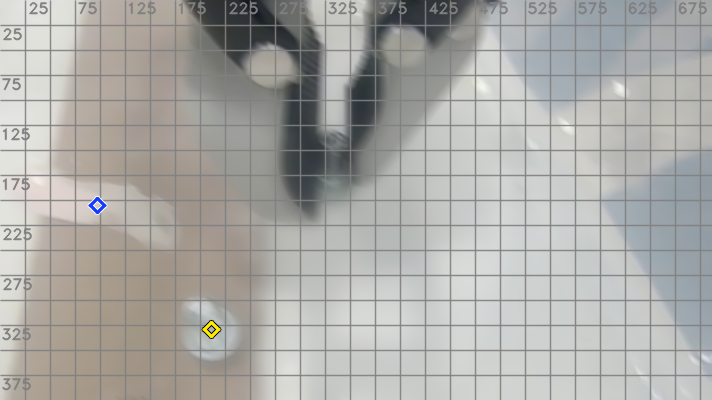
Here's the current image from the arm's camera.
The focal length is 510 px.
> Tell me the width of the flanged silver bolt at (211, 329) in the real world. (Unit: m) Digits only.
0.013
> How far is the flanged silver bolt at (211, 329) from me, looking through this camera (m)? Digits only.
0.121
